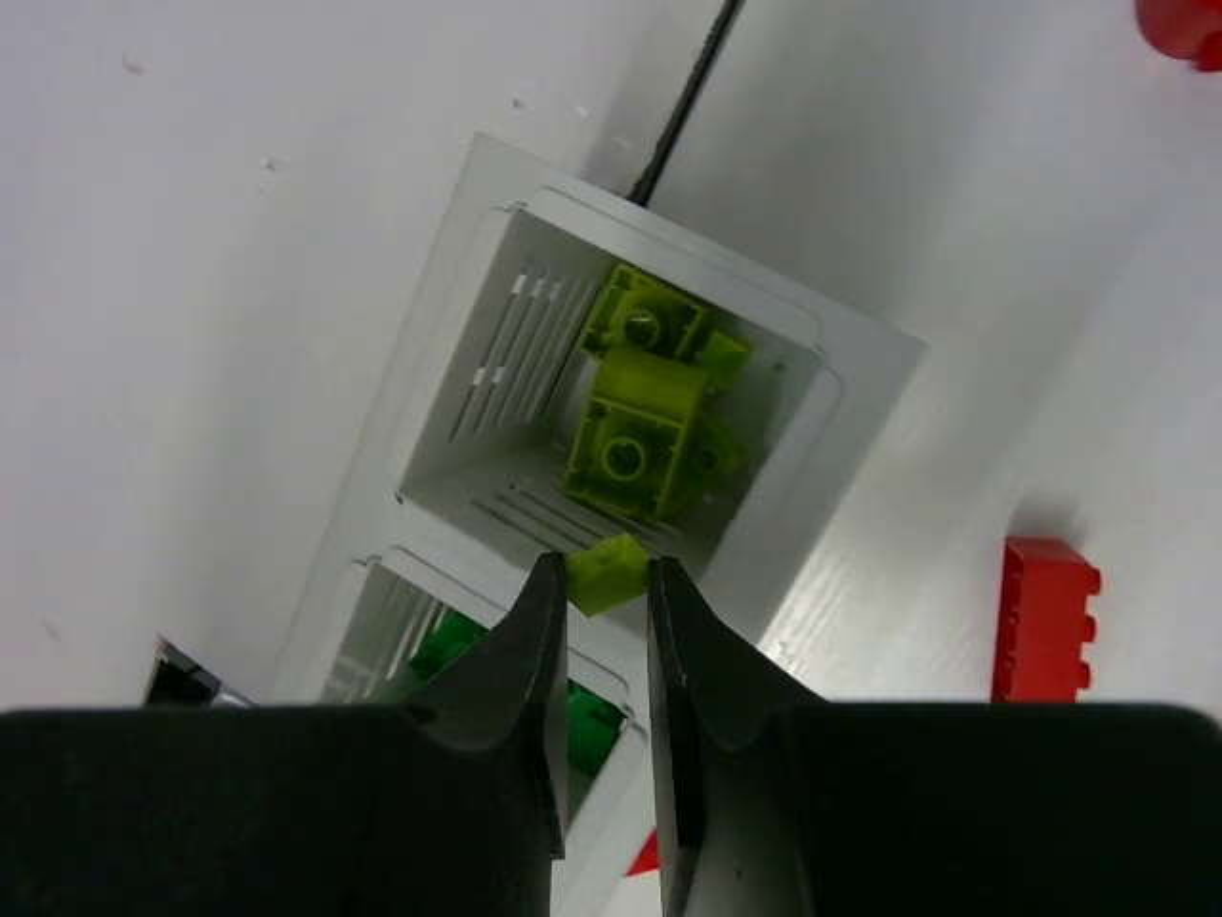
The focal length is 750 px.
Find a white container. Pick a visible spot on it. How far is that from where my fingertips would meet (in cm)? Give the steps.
Where the fingertips would meet: pixel (610, 576), depth ≈ 14.9 cm
White container: pixel (451, 505), depth ≈ 18.8 cm
Ahead = object depth − fingertip depth = 18.8 − 14.9 = 3.9 cm
Right of the fingertips ≈ -4.1 cm
Down from the fingertips ≈ -1.2 cm
Straight-line distance = √(ahead² + right² + down²) = √(3.9² + (-4.1)² + (-1.2)²) = 5.8 cm
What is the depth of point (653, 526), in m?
0.24
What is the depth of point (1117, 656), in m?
0.26
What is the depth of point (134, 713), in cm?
3.4
